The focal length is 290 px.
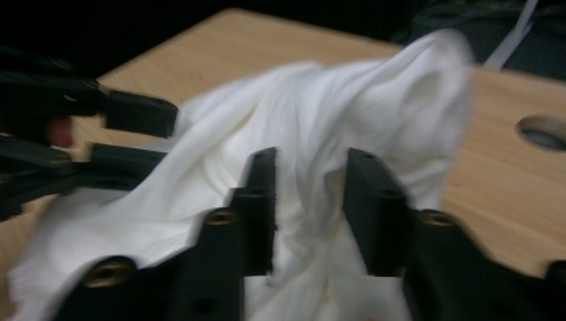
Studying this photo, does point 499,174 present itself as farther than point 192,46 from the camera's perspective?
No

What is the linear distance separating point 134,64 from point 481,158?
462mm

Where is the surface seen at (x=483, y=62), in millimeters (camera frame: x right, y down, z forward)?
(887, -431, 1268)

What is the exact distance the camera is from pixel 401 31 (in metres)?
1.533

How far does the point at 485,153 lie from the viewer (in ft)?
0.786

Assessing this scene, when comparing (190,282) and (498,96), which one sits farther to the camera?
(498,96)

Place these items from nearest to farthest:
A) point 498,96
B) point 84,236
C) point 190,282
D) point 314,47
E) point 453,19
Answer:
1. point 190,282
2. point 84,236
3. point 498,96
4. point 314,47
5. point 453,19

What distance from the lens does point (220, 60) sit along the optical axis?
16.08 inches

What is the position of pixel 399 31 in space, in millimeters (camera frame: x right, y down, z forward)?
(623, -683, 1534)

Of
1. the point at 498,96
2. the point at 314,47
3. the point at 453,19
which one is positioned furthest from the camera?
the point at 453,19

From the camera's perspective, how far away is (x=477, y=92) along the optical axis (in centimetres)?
29.1

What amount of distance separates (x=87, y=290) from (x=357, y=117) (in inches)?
3.88

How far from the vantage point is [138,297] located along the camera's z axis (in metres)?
0.051

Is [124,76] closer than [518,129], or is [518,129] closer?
[518,129]

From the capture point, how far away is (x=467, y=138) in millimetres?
253

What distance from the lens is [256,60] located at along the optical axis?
0.395 metres

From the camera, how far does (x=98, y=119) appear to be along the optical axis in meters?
0.356

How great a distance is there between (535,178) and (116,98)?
0.293 meters

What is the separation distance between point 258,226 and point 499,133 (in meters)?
0.269

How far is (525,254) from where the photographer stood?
0.183 meters

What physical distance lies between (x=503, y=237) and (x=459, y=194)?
3.9cm

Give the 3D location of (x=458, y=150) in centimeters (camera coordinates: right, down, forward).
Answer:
(14.9, -0.8, 24.5)

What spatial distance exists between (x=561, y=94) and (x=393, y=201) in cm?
32.4
